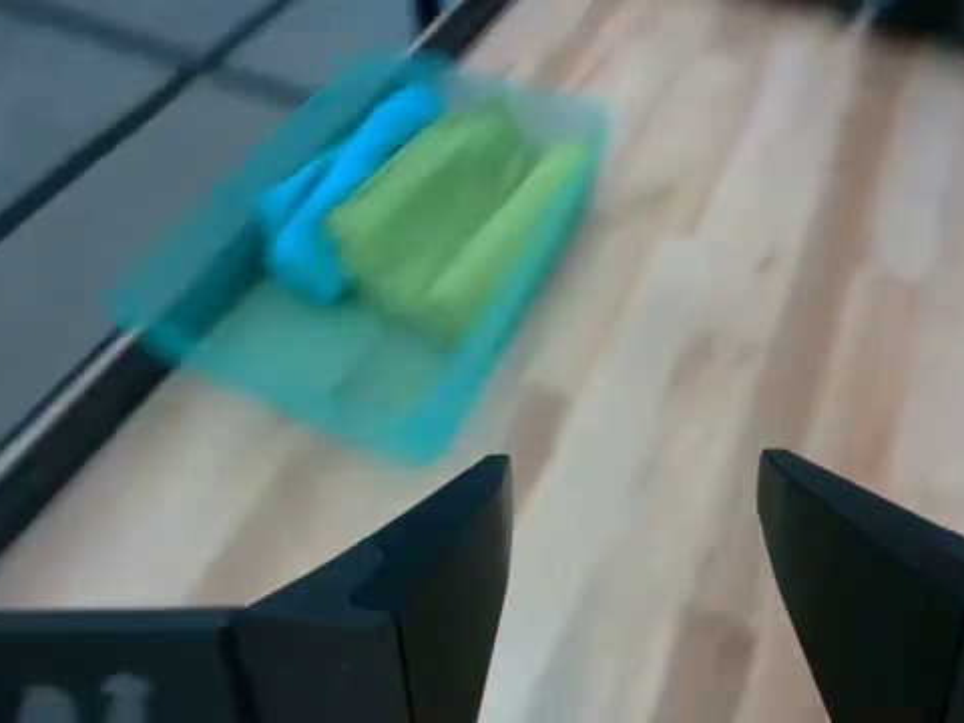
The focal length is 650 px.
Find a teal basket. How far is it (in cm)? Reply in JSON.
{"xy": [332, 362], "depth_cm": 38.7}
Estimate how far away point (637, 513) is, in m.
0.344
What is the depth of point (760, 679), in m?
0.302
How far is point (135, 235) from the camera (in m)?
1.555
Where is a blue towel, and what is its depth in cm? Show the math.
Position in the image: (296, 203)
Edges: (282, 284), (378, 105)
Size in the image = sqrt((378 - 282)^2 + (284 - 105)^2) = 203 px
True size ≈ 13.3 cm
Distance = focal length * true size / size in the image = 650 * 13.3 / 203 = 42.6 cm
